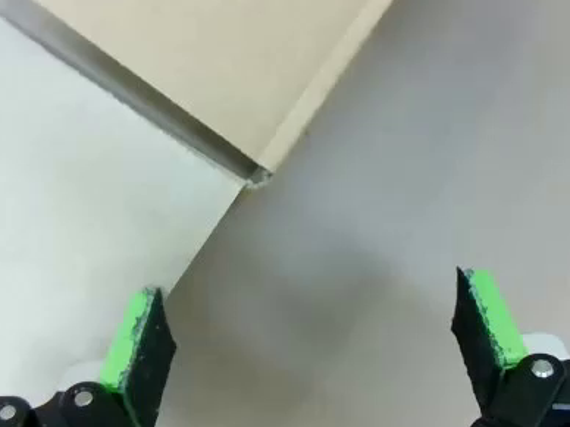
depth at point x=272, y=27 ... 0.156 metres
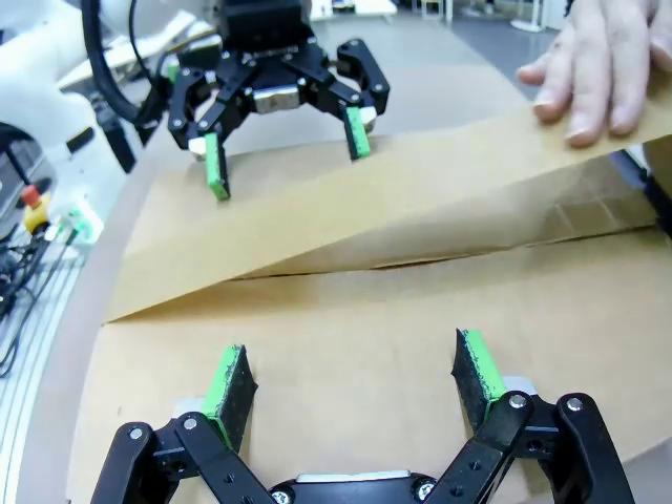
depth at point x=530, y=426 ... 0.084 metres
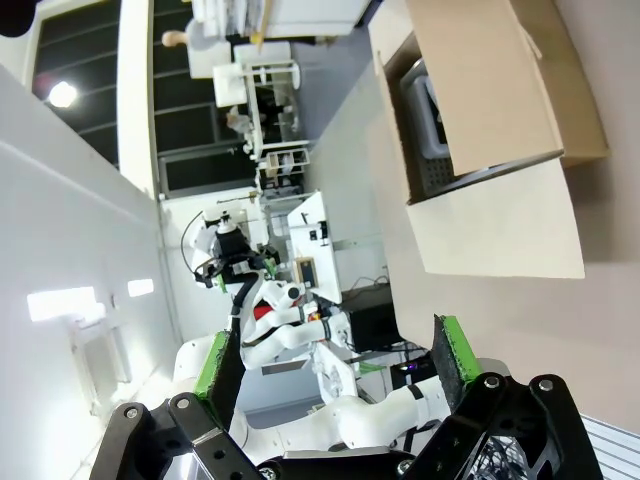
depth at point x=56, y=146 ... 2.271 metres
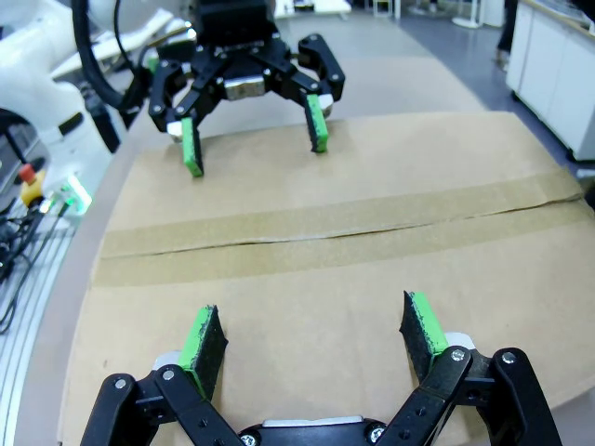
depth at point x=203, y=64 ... 0.261 metres
